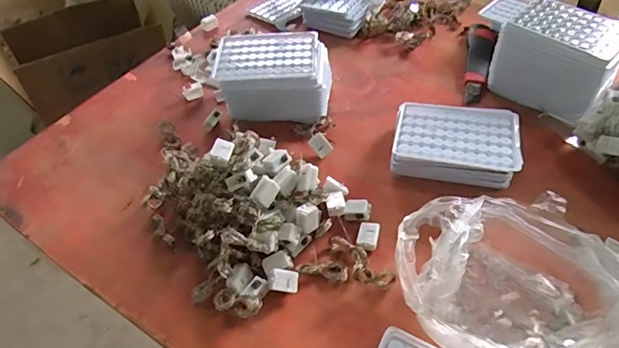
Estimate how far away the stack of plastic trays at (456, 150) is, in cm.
50.7
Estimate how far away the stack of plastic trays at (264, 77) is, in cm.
58.9
